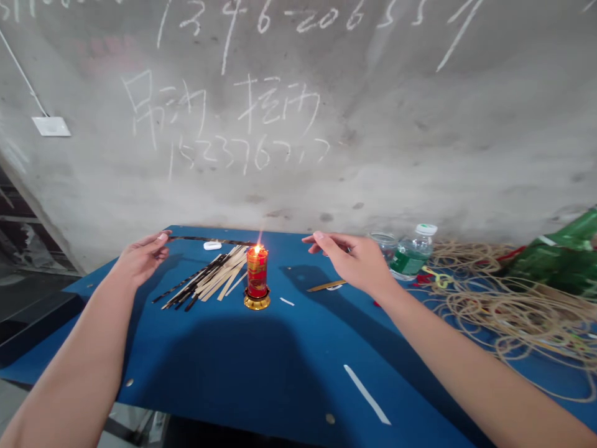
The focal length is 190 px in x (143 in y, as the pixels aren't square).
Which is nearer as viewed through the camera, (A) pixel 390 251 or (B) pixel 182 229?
(A) pixel 390 251

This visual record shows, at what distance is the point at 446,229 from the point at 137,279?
37.35 inches

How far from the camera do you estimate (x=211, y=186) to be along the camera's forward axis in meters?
0.675

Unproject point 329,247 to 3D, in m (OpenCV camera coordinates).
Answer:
(0.041, 0.044, 0.287)

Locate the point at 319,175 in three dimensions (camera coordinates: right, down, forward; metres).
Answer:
(0.065, -0.210, 0.665)

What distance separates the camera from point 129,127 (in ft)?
1.768

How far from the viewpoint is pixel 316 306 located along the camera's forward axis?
41.8cm

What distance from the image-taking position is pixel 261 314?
1.223 feet

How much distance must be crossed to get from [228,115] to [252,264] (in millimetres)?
575

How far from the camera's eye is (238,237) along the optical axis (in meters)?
0.682

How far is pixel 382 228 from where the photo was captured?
2.561ft

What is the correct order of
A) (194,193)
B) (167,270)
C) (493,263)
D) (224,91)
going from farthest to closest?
(194,193)
(493,263)
(224,91)
(167,270)

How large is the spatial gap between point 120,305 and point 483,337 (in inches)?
24.63

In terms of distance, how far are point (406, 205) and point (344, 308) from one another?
0.516m

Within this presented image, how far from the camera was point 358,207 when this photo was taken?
736mm

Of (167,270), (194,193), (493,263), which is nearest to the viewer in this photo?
(167,270)

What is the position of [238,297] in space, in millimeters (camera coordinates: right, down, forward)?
(-129, 210, 403)

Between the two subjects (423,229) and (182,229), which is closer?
(423,229)

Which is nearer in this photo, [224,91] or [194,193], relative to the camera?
[224,91]

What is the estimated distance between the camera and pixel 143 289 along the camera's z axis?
1.258 ft

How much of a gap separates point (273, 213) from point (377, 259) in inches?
20.43

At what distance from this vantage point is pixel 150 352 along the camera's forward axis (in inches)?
10.15

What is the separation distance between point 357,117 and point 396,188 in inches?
12.21
